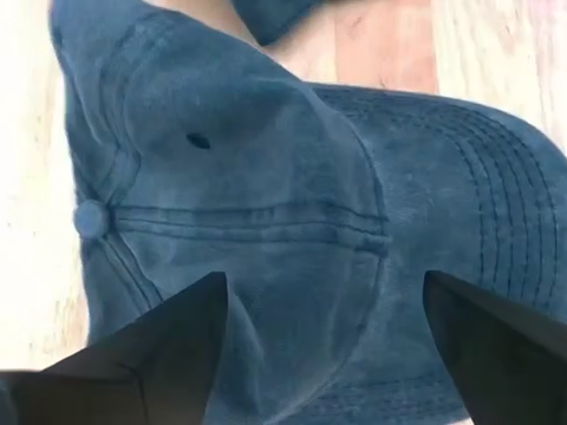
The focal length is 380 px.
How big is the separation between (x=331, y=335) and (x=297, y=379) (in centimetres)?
1.6

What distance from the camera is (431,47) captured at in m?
0.180

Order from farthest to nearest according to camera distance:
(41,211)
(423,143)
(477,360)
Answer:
1. (41,211)
2. (423,143)
3. (477,360)

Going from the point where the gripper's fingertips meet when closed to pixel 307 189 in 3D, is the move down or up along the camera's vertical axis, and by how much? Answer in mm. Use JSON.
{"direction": "up", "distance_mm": 27}

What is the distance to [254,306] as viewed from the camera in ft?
0.368

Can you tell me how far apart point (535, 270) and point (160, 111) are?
0.132m

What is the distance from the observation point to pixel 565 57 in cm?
17.6

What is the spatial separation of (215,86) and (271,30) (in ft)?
0.274

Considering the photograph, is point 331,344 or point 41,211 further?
point 41,211

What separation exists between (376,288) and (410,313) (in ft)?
0.053

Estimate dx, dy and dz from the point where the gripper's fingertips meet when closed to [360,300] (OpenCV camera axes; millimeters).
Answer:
(13, 7, 8)

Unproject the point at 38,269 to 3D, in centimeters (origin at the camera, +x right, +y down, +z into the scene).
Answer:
(-11.1, 2.6, 17.2)

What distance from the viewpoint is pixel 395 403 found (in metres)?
0.134

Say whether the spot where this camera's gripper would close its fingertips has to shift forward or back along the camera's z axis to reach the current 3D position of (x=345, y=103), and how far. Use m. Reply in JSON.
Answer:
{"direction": "forward", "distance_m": 0.033}

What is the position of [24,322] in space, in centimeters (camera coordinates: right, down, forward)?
(-11.5, 4.9, 16.8)

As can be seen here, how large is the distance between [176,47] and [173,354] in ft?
0.314

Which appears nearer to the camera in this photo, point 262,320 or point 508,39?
point 262,320

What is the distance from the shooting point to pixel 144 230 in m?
0.133

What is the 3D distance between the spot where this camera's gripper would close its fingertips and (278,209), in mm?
25

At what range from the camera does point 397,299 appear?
12.2 centimetres

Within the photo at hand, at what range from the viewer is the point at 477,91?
6.92 inches

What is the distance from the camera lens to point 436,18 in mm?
183

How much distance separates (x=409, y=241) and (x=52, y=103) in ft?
0.579

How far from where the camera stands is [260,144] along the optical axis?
11.8 cm

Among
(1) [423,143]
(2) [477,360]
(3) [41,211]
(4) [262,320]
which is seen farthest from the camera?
(3) [41,211]

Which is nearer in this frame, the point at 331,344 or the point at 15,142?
the point at 331,344

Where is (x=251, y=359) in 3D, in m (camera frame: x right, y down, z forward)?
(-0.009, 0.042, 0.108)
